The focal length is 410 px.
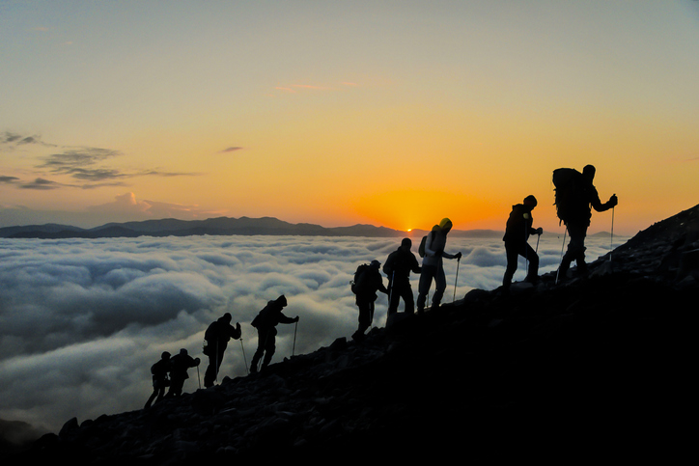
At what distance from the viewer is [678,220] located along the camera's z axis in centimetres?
1479

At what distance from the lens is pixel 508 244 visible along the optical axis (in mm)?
10062

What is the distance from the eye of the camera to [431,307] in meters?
12.0

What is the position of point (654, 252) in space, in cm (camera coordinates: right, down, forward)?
(898, 57, 1202)

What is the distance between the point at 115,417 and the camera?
545 inches

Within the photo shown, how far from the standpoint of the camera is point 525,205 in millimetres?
10195

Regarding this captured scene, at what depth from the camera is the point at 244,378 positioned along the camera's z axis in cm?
1412

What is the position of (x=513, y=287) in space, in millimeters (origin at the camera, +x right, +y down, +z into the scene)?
(4651, 1564, 11578)

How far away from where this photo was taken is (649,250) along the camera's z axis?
494 inches

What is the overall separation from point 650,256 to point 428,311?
6638 mm

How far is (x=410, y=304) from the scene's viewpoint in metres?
12.1

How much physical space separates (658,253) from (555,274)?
276 cm

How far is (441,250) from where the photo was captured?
11.2 metres

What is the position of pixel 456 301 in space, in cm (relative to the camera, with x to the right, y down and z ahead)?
(335, 215, 1280)
